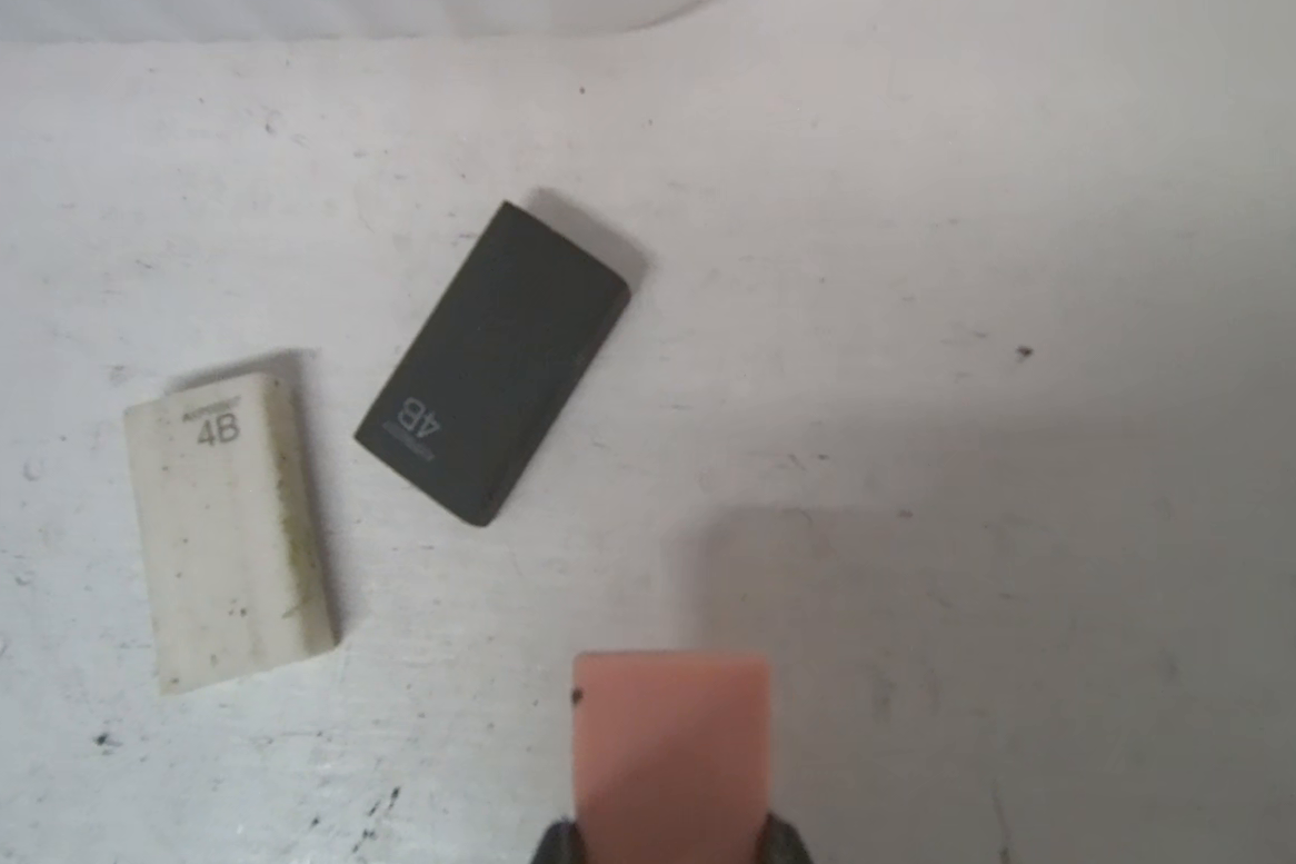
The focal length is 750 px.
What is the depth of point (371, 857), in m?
0.123
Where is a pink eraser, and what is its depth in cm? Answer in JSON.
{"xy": [674, 744], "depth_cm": 8.8}
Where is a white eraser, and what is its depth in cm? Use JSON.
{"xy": [228, 526], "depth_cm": 12.0}
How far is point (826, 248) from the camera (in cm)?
12.8
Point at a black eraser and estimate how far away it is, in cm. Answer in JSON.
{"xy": [492, 363], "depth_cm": 12.1}
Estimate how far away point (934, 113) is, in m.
0.130
